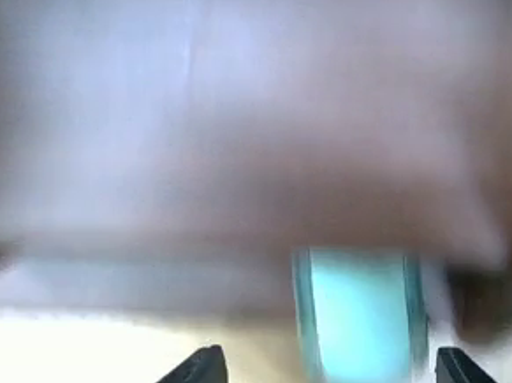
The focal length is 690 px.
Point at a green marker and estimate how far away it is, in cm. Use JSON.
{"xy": [356, 320], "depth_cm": 13.2}
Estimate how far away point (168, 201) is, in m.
0.10
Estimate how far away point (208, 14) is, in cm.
9.8
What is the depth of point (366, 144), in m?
0.10
